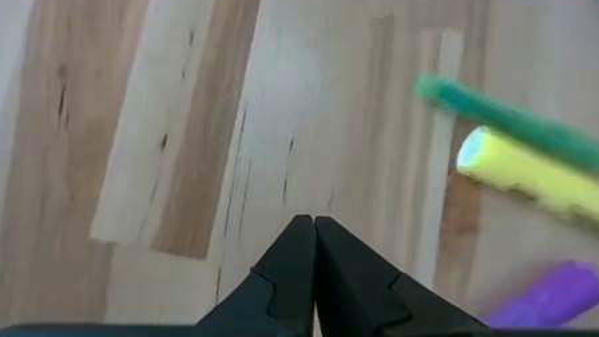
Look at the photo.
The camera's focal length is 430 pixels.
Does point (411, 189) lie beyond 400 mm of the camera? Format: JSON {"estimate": false}
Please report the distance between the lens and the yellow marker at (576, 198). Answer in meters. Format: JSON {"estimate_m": 0.164}
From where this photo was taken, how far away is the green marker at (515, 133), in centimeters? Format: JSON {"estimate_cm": 18.0}
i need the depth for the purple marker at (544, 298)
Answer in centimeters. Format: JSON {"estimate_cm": 16.0}
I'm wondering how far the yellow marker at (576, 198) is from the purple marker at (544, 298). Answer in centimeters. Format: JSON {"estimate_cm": 3.9}
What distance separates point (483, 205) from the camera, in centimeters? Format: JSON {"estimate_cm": 17.7}
